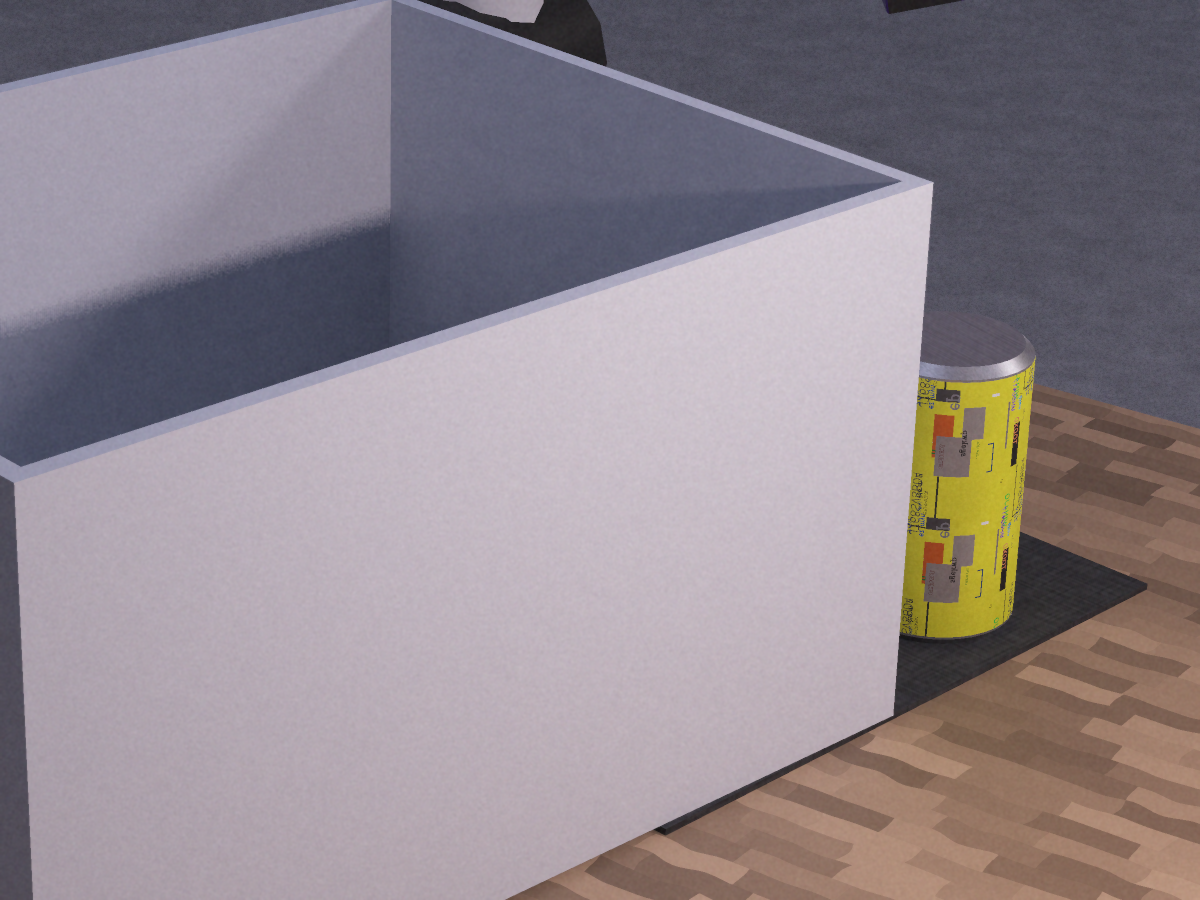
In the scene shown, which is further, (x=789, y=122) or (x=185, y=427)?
(x=789, y=122)

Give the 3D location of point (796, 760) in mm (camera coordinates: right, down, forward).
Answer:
(74, 118, 1283)

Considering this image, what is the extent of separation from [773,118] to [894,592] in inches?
137.06

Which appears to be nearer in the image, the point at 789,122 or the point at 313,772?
the point at 313,772

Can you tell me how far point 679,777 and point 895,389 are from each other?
164 mm

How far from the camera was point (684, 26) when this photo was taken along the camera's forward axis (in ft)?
16.770

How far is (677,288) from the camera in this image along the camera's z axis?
114.7 centimetres

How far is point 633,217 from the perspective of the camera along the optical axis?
1.339 metres

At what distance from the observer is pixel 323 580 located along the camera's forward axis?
1.073m

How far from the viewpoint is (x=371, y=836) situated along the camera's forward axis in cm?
112.8

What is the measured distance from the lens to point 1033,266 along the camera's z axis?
166.95 inches

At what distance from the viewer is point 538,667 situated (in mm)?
1160

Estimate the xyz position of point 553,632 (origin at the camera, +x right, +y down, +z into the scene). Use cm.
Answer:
(-1.6, 6.2, 116.0)

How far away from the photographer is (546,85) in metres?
1.355

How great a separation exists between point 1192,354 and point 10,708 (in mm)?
3117

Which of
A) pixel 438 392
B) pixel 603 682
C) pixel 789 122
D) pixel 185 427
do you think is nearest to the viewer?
pixel 185 427
